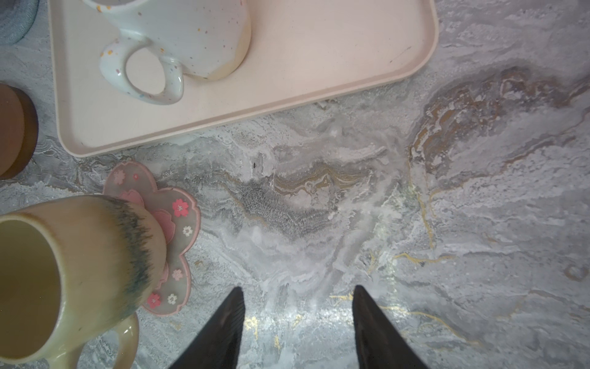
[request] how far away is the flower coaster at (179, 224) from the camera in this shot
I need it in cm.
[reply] Approx. 20.9 cm.
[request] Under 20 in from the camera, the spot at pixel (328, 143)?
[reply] Yep.
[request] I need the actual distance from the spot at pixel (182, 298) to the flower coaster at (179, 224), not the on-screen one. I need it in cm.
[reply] Approx. 6.9 cm.
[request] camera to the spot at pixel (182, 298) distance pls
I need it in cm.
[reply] Approx. 20.6 cm.
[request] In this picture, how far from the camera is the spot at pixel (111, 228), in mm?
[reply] Approx. 148 mm.
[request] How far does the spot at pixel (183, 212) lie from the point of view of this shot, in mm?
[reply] Approx. 208 mm.
